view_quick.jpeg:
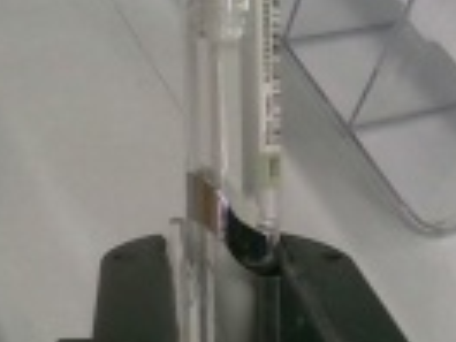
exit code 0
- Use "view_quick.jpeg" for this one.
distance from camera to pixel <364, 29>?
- about 0.220 m
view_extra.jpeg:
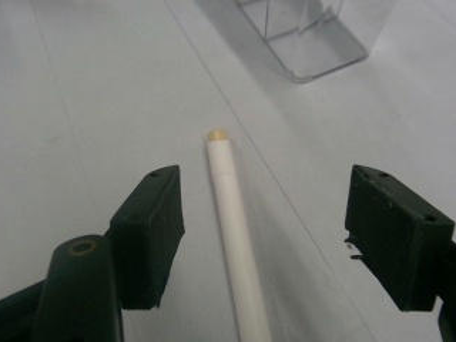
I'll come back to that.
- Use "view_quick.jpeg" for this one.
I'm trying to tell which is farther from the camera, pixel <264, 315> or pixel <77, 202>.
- pixel <77, 202>
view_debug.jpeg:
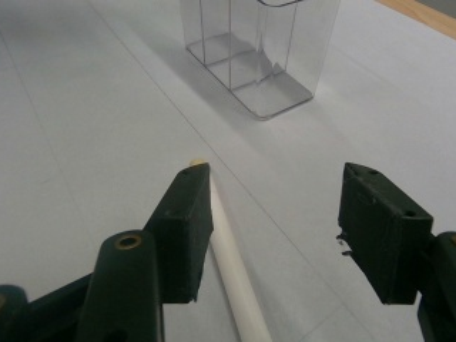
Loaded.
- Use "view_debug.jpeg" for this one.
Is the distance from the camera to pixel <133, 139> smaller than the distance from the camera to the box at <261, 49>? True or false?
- false
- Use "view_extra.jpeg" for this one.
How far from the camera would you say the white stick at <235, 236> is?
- about 0.145 m
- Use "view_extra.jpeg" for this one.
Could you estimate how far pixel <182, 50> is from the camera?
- about 0.212 m
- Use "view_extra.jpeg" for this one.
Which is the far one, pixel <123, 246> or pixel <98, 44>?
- pixel <98, 44>
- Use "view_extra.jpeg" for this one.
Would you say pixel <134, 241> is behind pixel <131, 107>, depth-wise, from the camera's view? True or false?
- false
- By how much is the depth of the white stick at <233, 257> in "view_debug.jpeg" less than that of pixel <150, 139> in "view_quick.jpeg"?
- 0.059 m
